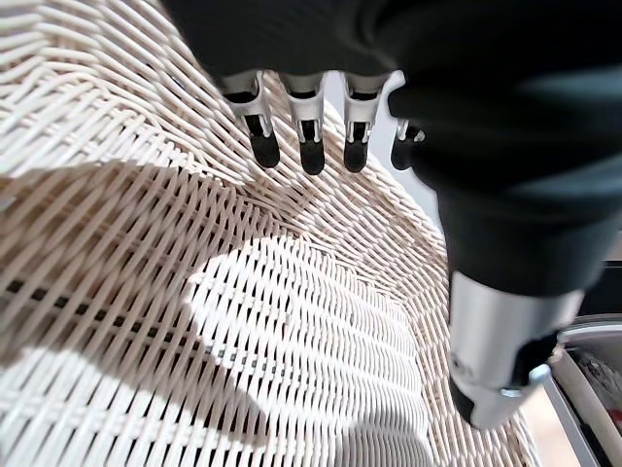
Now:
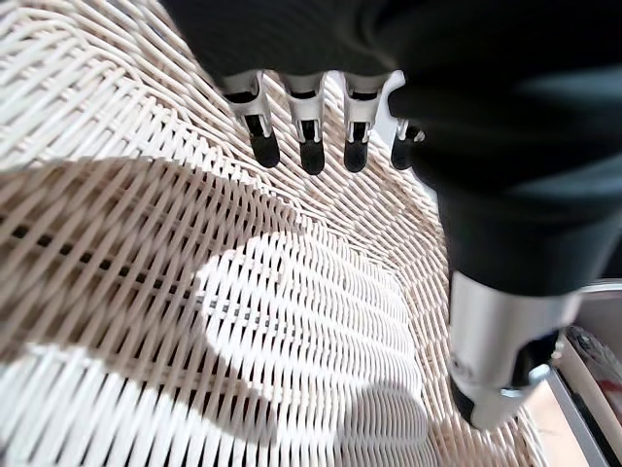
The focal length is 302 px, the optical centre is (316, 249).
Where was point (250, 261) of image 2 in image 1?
[258, 303]
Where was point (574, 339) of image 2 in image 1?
[584, 365]
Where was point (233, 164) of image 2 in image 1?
[246, 202]
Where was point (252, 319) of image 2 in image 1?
[259, 366]
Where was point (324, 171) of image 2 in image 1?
[333, 206]
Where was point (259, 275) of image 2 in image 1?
[267, 318]
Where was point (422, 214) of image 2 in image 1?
[431, 247]
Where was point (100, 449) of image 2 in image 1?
out of view
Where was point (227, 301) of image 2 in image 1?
[235, 348]
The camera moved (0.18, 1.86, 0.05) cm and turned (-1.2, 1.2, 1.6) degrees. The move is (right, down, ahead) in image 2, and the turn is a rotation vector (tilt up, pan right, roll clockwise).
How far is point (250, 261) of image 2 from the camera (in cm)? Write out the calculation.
In image 1: (258, 303)
Lens distortion: small
Corrected for the turn = (258, 303) rotated by (1.2, -1.2, -1.6) degrees = (253, 298)
Parallax in y = 298 - 261 = 37 px
Pixels from centre = 298 - 249 = 49 px
Depth = (focal length * move down - pixels from centre * move ahead) / parallax = (302 * 1.86 - 49 * 0.05) / 37 = (561.72 - 2.45) / 37 = 559.27 / 37 = 15.1 cm
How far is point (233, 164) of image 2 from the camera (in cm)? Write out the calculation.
In image 1: (246, 202)
Lens distortion: small
Corrected for the turn = (246, 202) rotated by (1.2, -1.2, -1.6) degrees = (238, 197)
Parallax in y = 197 - 164 = 33 px
Pixels from centre = 197 - 249 = -52 px
Depth = (focal length * move down - pixels from centre * move ahead) / parallax = (302 * 1.86 - (-52) * 0.05) / 33 = (561.72 - (-2.6)) / 33 = 564.32 / 33 = 17.1 cm
